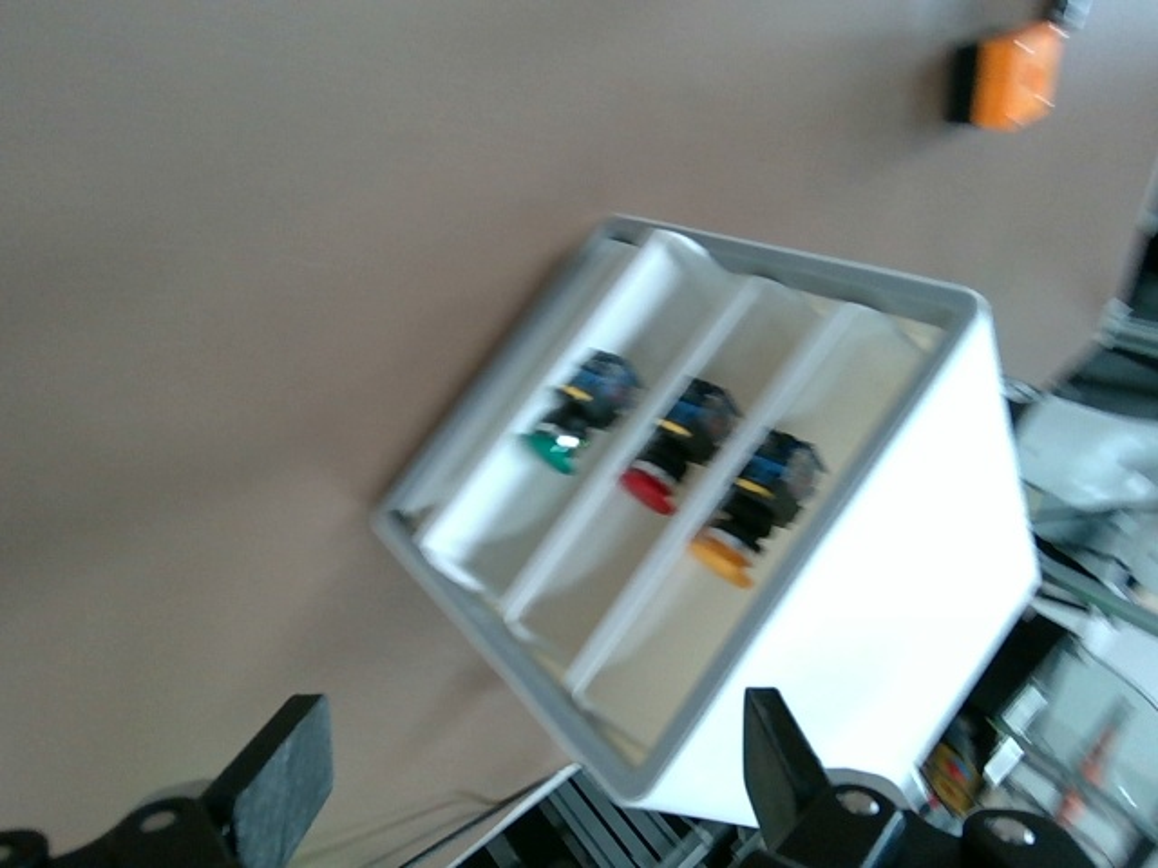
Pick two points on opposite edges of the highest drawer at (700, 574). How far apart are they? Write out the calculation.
Physical size ~ 28.8 cm
Edges: (564, 749), (931, 280)
Size in pixels = sqrt((931 - 564)**2 + (749 - 280)**2) = 596 px
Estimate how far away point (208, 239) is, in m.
0.38
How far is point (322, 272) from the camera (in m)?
0.42
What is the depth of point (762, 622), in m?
0.30
